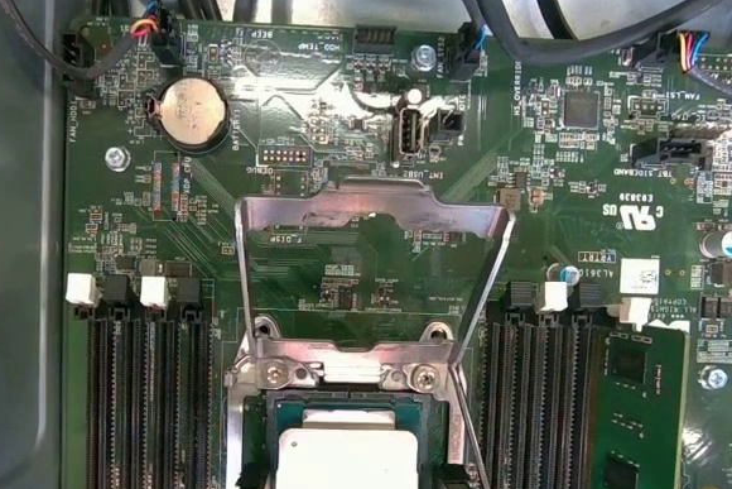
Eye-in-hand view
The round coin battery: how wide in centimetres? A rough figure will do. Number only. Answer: 2
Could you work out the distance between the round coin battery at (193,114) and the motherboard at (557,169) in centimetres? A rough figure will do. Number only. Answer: 12
